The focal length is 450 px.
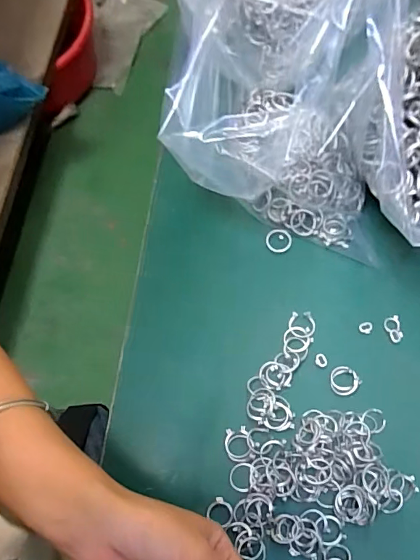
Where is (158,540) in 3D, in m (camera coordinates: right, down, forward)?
(-0.030, 0.146, 0.226)

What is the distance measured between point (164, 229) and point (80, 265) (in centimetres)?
92.6

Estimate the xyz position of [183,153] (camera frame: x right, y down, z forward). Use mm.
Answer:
(-16, -89, 387)

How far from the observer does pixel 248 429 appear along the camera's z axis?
12.98 inches

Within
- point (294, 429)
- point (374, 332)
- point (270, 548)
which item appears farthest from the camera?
point (374, 332)

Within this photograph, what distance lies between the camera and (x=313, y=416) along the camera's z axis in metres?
0.327

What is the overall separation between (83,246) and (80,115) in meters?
0.420

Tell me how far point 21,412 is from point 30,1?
4.749ft

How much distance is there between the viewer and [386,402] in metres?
0.328

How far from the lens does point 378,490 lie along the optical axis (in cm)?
29.1

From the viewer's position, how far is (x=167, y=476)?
1.047 ft

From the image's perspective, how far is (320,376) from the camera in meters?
0.347

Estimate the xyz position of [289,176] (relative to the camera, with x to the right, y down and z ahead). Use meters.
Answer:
(0.072, -0.082, 0.418)

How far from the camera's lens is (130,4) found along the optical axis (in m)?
1.699

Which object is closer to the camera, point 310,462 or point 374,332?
point 310,462

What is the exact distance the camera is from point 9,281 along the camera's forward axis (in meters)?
1.303

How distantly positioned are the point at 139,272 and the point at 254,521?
0.235 meters

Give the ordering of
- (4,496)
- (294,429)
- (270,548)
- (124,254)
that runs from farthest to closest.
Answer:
1. (124,254)
2. (294,429)
3. (270,548)
4. (4,496)

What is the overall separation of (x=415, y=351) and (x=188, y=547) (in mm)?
240

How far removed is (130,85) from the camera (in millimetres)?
1552

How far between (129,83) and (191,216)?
48.80 inches
